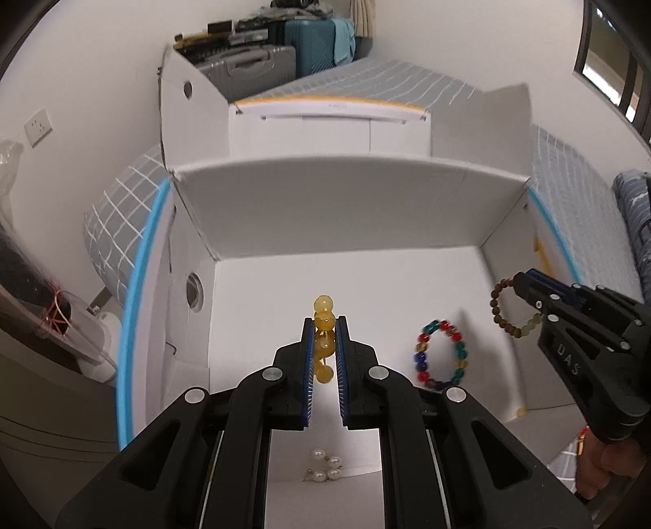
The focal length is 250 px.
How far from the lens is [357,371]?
7.8cm

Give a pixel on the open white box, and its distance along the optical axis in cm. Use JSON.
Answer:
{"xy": [346, 212], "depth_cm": 21.1}

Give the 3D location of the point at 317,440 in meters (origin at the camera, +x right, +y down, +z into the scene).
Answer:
(-0.005, 0.142, 0.170)

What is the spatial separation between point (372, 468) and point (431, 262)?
0.718ft

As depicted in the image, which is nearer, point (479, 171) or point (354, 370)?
point (354, 370)

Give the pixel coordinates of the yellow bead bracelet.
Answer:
(324, 337)

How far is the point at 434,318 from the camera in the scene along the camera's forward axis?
22.9 cm

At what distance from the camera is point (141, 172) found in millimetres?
330

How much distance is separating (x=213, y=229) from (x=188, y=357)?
112mm

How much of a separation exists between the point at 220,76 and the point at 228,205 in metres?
0.615

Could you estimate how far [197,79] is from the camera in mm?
179

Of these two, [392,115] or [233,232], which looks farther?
[392,115]

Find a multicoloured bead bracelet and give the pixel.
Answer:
(440, 353)

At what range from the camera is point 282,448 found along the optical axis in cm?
16.4

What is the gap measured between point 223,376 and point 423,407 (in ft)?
0.599

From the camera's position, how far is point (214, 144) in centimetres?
26.4

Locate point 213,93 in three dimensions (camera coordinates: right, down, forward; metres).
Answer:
(-0.136, -0.215, 0.232)

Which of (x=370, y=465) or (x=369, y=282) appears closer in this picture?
(x=370, y=465)

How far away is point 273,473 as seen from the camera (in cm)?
15.2

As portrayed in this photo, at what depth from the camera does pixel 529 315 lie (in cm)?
19.3
